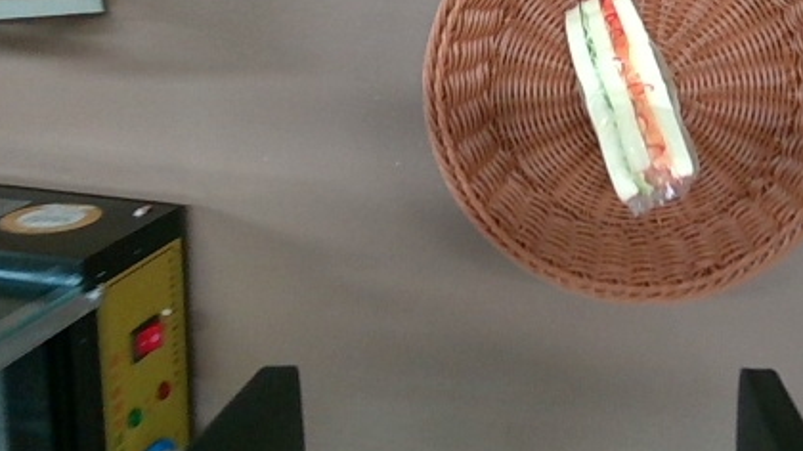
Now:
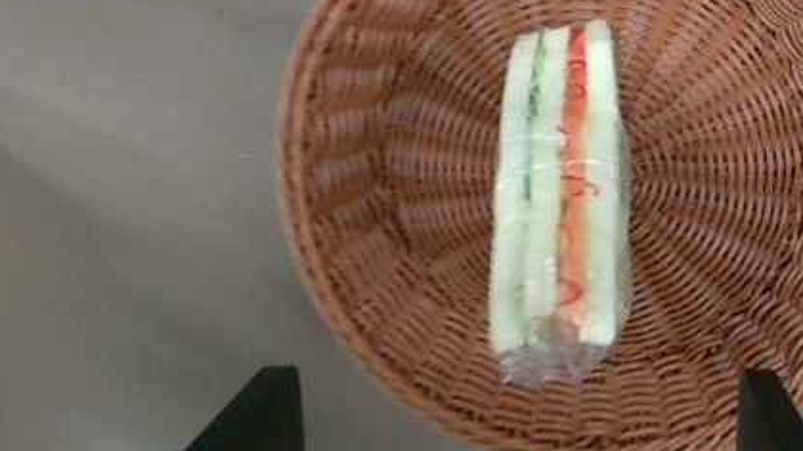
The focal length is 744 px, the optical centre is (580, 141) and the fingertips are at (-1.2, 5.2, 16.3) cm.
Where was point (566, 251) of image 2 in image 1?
[645, 128]
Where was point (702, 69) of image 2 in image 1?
out of view
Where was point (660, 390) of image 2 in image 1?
[739, 225]
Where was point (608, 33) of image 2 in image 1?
out of view
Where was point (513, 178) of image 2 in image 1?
[596, 97]
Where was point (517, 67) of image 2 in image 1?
[572, 32]
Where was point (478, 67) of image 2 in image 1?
[544, 44]
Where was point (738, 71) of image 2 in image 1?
out of view
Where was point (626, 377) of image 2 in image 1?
[713, 226]
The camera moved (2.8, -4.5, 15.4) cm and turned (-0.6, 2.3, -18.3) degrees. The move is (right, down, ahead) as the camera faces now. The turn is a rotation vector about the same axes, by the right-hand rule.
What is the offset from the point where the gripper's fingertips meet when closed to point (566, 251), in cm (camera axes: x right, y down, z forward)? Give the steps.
In image 1: (645, 128)
Lens distortion: small
With the camera's turn undone = (645, 128) rotated by (0.6, -2.3, 18.3) degrees = (618, 137)
Parallax in y = 137 - 251 = -114 px
Pixels from centre = 137 - 141 = -4 px
Depth = (focal length × move down - pixels from centre × move ahead) / parallax = (744 × (-4.5) - (-4) × 15.4) / (-114) = (-3348 - (-61.6)) / (-114) = -3286.4 / (-114) = 28.8 cm
Right of the camera = (x - centre x) × depth / focal length = (566 - 580) × 28.8 / 744 = -0.5 cm
Down from the camera = (y - centre y) × depth / focal length = (251 - 141) × 28.8 / 744 = 4.3 cm
From the fingertips = (right, down, depth) - fingertips = (-0.5, 4.3, 28.8) - (-1.2, 5.2, 16.3) = (0.7, -0.9, 12.5) cm
Would the fingertips close on that exact spot? no
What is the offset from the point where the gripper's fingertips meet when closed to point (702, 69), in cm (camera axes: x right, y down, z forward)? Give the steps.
In image 1: out of view, so can't triangulate
Depth by eye ≈ 36.1 cm
Right of the camera = (x - centre x) × depth / focal length = (702 - 580) × 36.1 / 744 = 5.9 cm
Down from the camera = (y - centre y) × depth / focal length = (69 - 141) × 36.1 / 744 = -3.5 cm
From the fingertips = (right, down, depth) - fingertips = (5.9, -3.5, 36.1) - (-1.2, 5.2, 16.3) = (7.1, -8.7, 19.8) cm
Would the fingertips close on that exact spot? no
